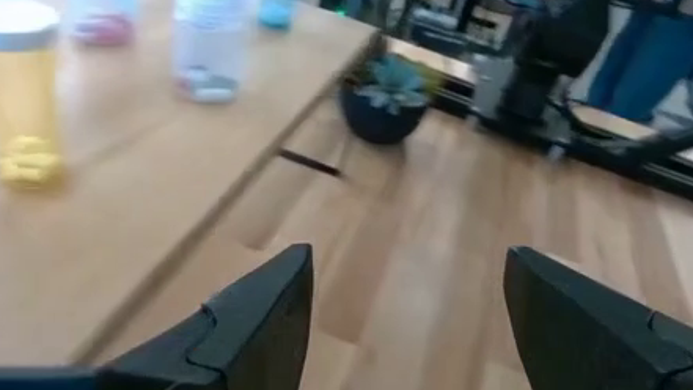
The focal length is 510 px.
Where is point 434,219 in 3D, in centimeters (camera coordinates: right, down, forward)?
(8.2, 2.2, 47.0)

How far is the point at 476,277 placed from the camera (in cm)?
42.1

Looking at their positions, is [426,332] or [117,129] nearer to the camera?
[117,129]

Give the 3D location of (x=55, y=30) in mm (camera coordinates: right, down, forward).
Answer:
(-94, -53, 168)

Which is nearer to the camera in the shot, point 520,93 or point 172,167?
point 172,167

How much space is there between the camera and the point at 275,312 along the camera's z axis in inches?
2.95

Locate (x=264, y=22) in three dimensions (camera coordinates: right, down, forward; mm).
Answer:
(-57, -121, 357)

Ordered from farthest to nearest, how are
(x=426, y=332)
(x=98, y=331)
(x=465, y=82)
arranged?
(x=465, y=82), (x=426, y=332), (x=98, y=331)

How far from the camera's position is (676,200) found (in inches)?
23.48

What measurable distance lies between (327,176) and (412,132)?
11.7cm

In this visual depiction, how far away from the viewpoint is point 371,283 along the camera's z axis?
393 millimetres

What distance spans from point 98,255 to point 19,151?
0.170 feet

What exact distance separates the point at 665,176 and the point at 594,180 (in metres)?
0.094

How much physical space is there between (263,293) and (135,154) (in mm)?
164

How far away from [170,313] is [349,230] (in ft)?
0.523

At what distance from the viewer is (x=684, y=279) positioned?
47.8 cm

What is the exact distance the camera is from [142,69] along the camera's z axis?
0.278 metres

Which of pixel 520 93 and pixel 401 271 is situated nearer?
pixel 401 271

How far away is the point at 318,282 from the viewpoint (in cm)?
38.3

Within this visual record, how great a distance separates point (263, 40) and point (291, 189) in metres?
0.158

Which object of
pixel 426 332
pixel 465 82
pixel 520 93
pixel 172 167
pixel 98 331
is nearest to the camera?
pixel 98 331

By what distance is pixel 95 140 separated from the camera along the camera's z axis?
0.731ft

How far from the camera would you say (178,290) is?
35.2 cm
